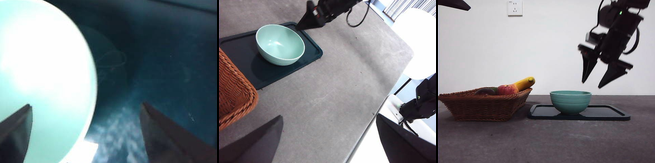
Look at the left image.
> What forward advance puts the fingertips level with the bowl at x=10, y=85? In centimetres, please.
~8.8 cm
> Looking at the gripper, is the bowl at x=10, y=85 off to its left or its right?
Left
